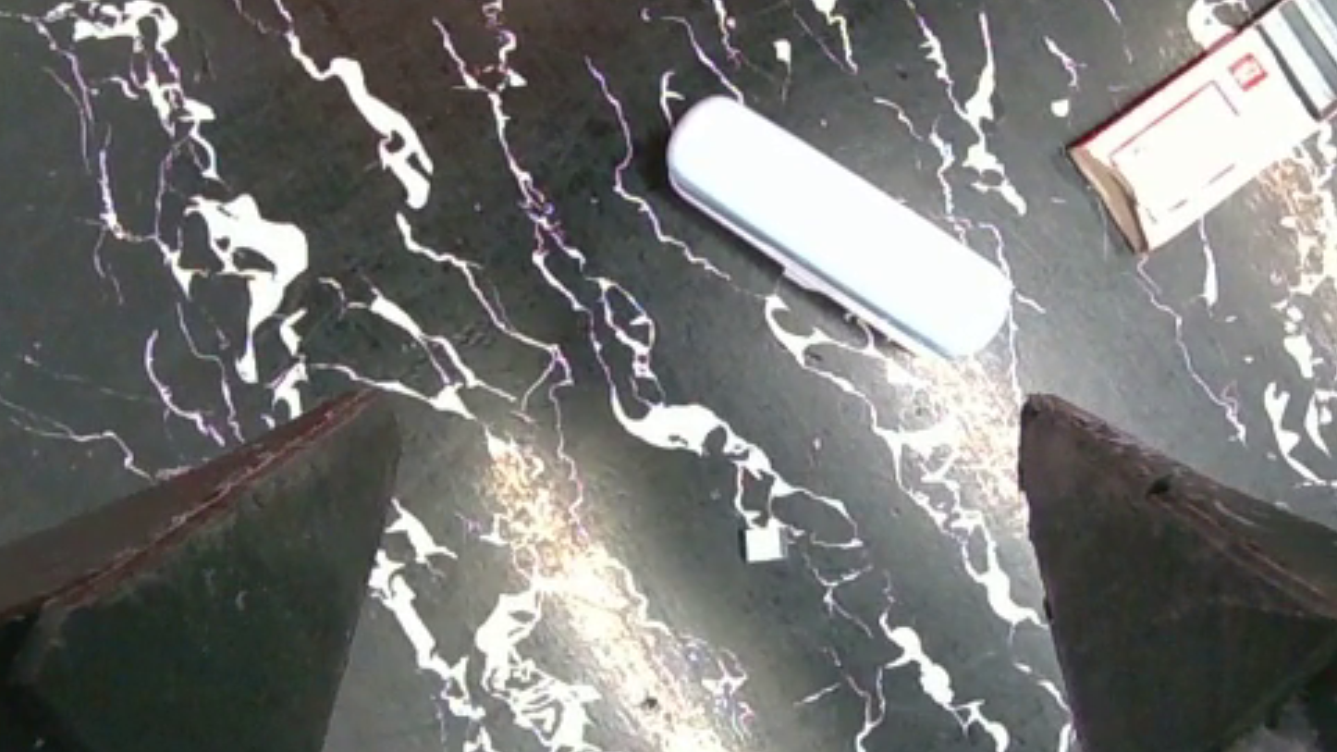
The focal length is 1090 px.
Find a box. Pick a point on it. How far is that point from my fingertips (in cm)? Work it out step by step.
Where the fingertips would meet: at (700, 420), depth ≈ 14.9 cm
Box: at (1260, 90), depth ≈ 33.7 cm
Forward = object depth - fingertip depth = 33.7 - 14.9 = 18.8 cm
Right of the fingertips ≈ 17.3 cm
Down from the fingertips ≈ -7.9 cm
Straight-line distance = √(forward² + right² + down²) = √(18.8² + 17.3² + (-7.9)²) = 26.7 cm
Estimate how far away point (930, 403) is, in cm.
34.0
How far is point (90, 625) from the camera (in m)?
0.078
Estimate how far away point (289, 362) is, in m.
0.331
